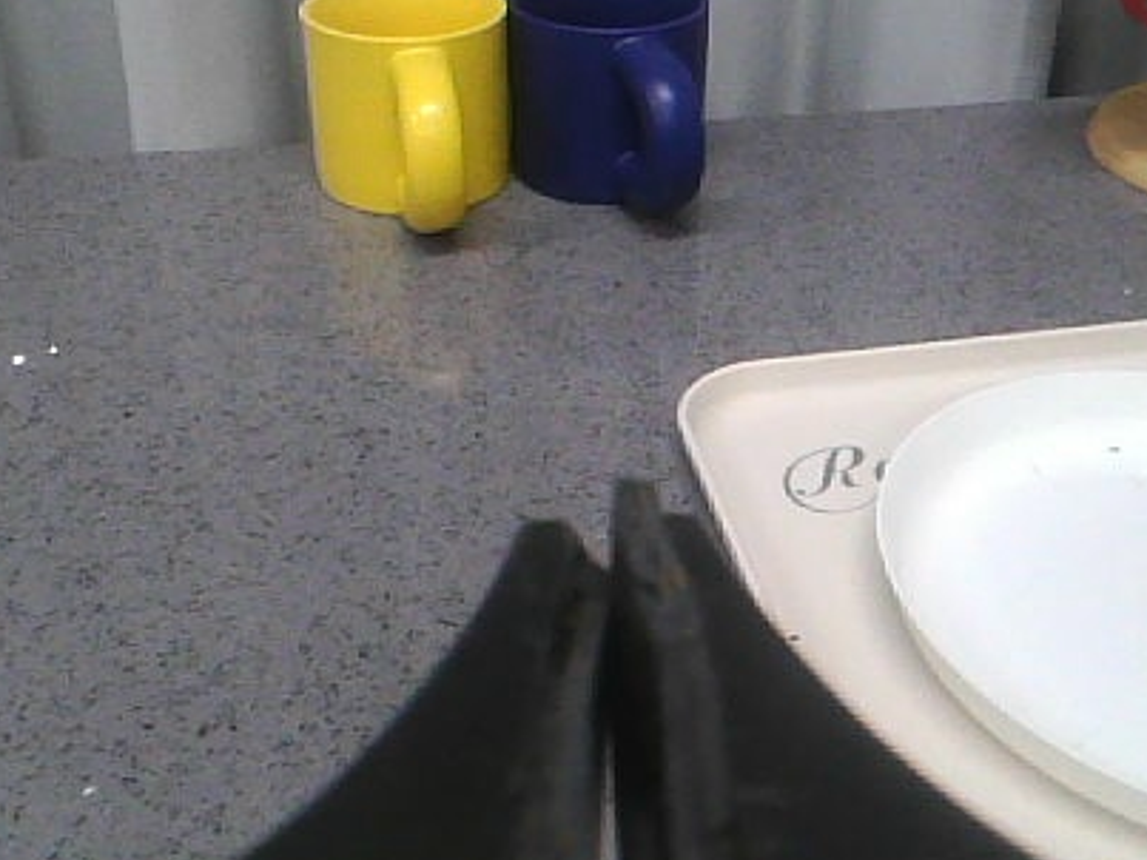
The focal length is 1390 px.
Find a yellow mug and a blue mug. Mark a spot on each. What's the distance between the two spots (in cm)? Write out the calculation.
Yellow mug: pixel (402, 49), depth ≈ 56.3 cm
Blue mug: pixel (610, 44), depth ≈ 57.1 cm
Offset in the image plane ≈ 8.4 cm
Depth offset = 57.1 - 56.3 = 0.8 cm
Straight-line distance = sqrt(offset in the image plane^2 + depth offset^2) = sqrt(8.4^2 + 0.8^2) = 8.4 cm
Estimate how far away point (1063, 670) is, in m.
0.36
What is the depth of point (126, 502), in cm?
42.8
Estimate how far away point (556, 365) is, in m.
0.50
